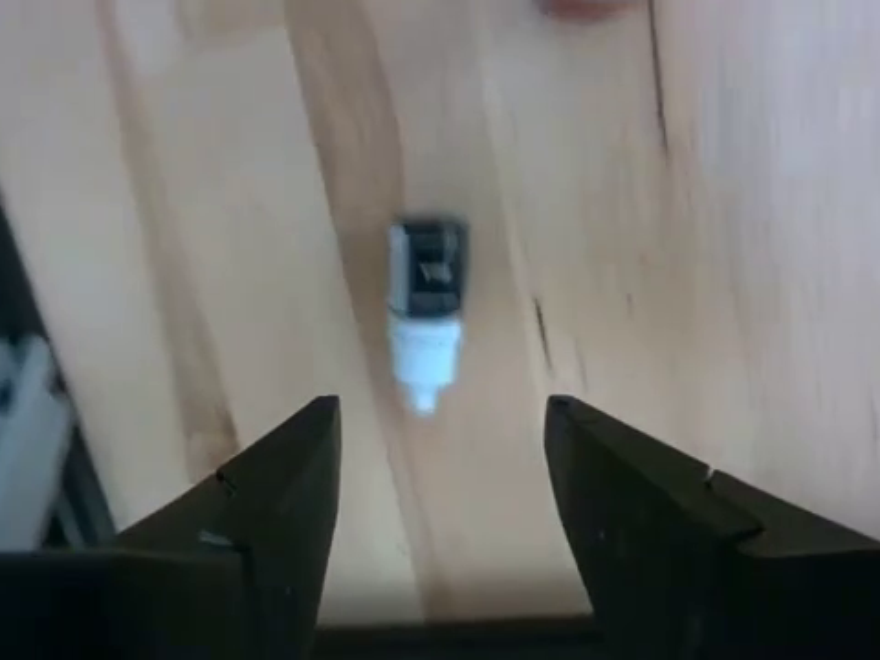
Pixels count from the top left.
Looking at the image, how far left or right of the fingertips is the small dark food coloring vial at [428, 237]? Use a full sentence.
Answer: The side offset from the fingertips to the small dark food coloring vial at [428, 237] works out to 0.004 m left.
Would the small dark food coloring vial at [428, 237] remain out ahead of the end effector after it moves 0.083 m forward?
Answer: Nope
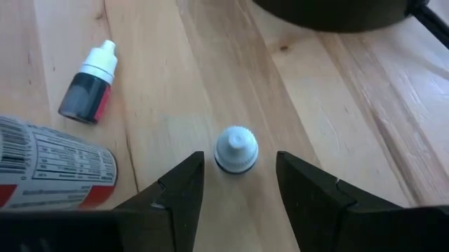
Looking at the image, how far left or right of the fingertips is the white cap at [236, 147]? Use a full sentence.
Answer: The side offset from the fingertips to the white cap at [236, 147] works out to 0.006 m left.
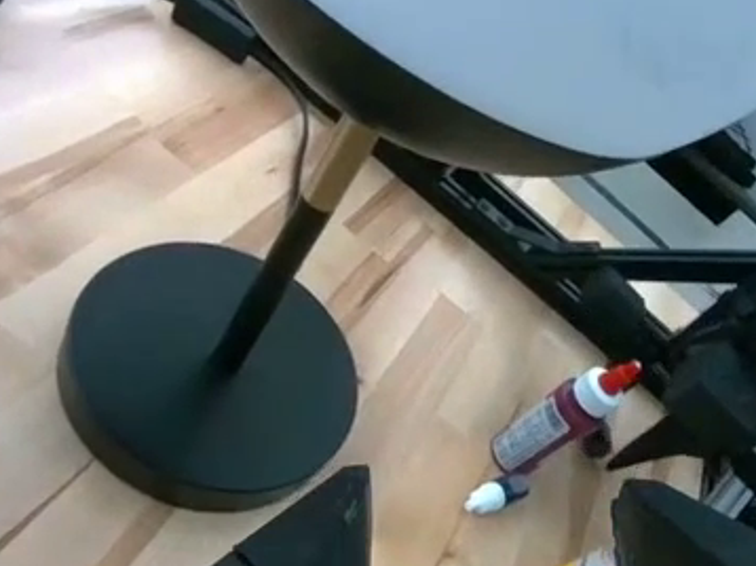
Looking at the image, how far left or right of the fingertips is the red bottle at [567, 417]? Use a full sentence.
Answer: The side offset from the fingertips to the red bottle at [567, 417] works out to 0.066 m right.
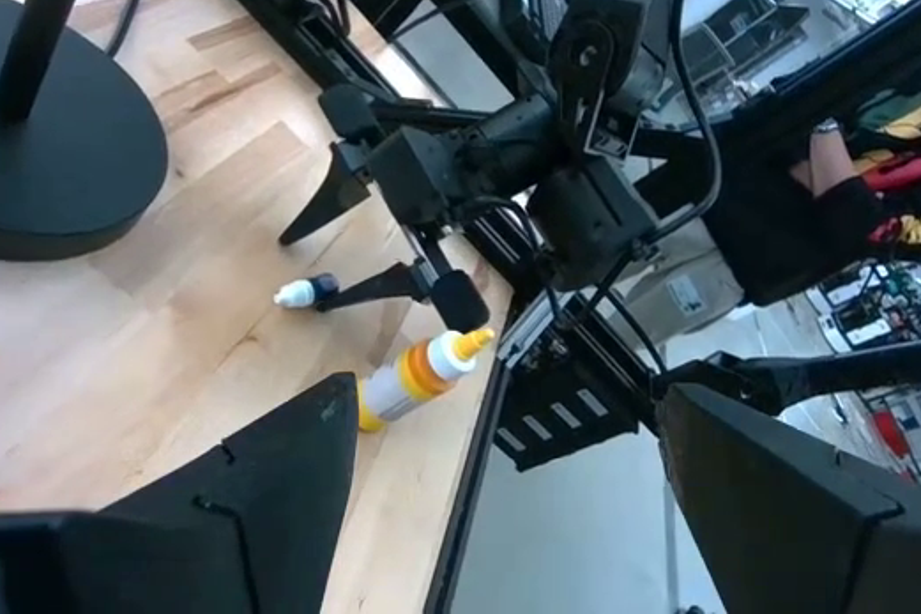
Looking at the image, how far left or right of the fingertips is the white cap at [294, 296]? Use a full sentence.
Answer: The side offset from the fingertips to the white cap at [294, 296] works out to 0.122 m left.
